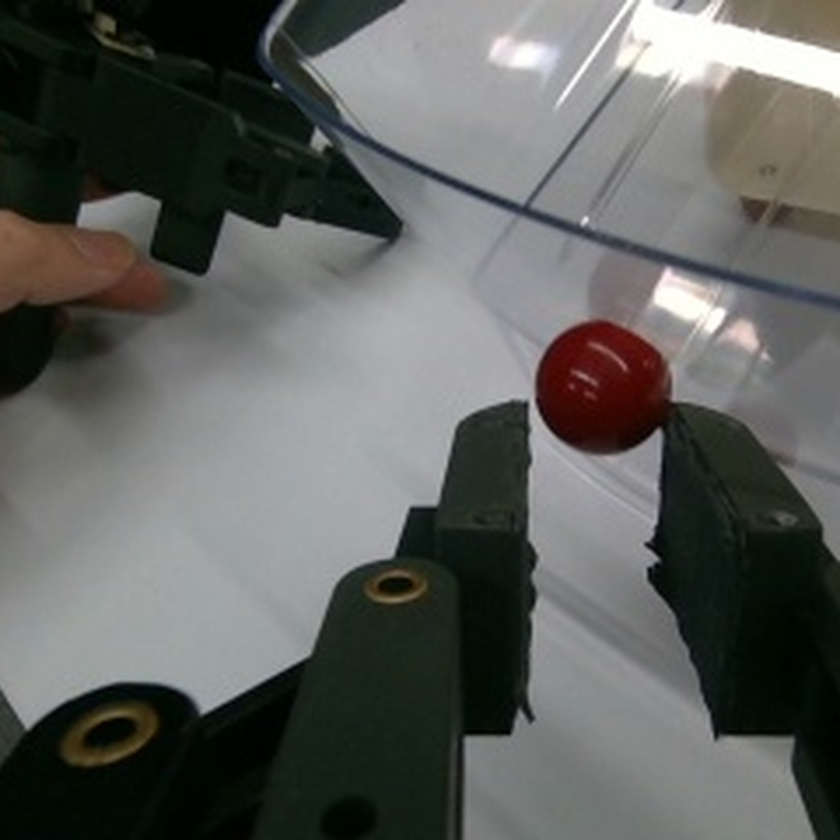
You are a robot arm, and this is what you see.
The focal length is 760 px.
Question: Tell me if the red knob is wider than 0.03 m. Return a boolean.
Answer: False

Question: What's the depth to the red knob?
Answer: 0.10 m

